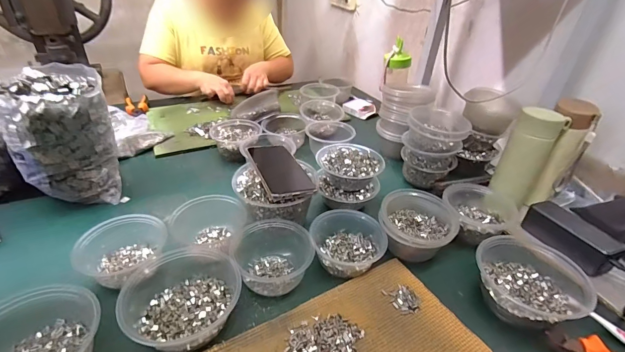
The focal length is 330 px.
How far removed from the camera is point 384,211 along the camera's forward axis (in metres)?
0.508

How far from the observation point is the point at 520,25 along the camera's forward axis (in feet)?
2.271

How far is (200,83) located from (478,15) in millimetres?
760

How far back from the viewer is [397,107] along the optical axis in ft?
2.368

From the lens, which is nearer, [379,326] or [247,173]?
[379,326]

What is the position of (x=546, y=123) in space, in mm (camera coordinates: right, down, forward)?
(378, -85, 529)

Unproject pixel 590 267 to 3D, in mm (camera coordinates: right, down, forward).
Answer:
(425, 139, 501)

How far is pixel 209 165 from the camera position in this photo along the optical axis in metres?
0.717

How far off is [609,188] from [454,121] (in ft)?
0.998

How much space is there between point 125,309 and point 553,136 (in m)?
0.666

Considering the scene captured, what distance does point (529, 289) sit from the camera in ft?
1.525

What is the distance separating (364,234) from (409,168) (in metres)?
0.218

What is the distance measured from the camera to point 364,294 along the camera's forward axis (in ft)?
1.501

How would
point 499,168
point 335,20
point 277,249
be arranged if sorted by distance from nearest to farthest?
point 277,249
point 499,168
point 335,20

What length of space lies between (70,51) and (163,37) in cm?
25.6

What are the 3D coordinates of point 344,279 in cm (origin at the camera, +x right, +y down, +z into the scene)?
(4.7, 15.2, 48.5)

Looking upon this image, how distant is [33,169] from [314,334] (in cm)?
52.0

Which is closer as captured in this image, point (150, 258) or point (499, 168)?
point (150, 258)

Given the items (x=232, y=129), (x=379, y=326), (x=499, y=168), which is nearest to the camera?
(x=379, y=326)

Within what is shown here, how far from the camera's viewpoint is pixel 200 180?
673 mm

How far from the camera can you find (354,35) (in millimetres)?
1241

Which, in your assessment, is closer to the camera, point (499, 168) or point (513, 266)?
point (513, 266)

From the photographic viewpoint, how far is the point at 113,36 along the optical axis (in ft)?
5.045
